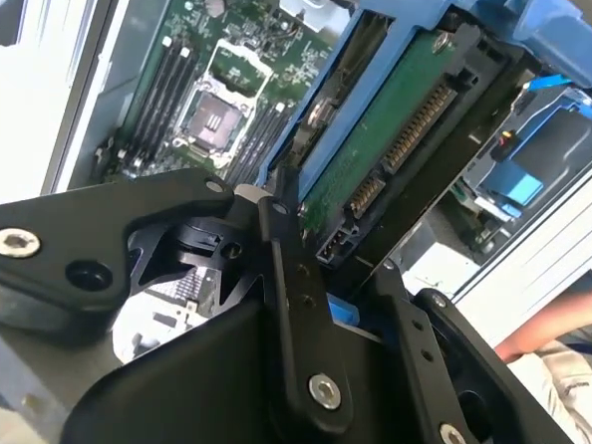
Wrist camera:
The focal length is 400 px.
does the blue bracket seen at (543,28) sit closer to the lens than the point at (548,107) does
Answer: Yes
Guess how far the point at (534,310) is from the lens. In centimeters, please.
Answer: 69.0 cm
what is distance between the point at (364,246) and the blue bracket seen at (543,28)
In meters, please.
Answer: 0.067 m
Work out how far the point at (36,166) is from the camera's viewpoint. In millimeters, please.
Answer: 548 mm
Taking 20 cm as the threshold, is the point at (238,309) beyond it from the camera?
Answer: No
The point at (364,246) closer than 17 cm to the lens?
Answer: Yes
